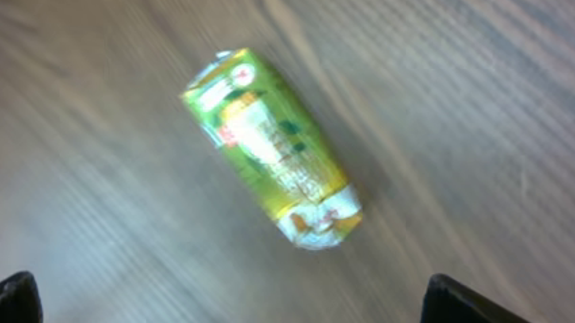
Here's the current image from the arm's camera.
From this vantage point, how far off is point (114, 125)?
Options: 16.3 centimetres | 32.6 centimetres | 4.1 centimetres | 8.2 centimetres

32.6 centimetres

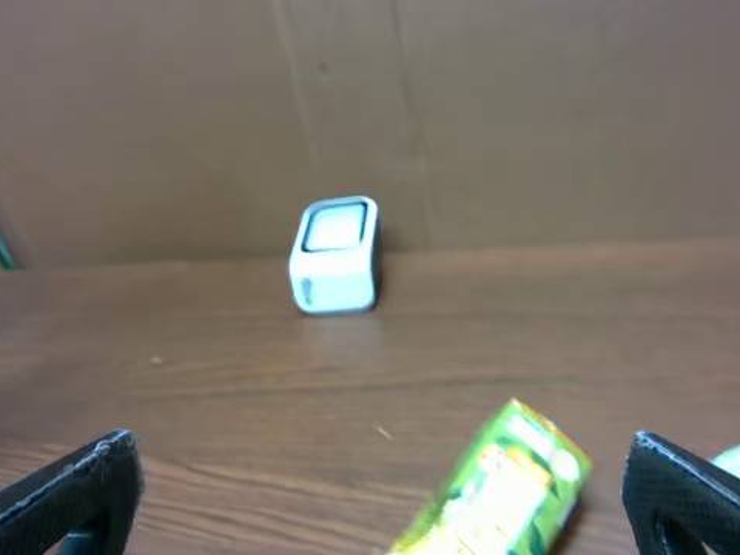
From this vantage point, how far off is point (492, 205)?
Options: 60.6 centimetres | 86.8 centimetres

60.6 centimetres

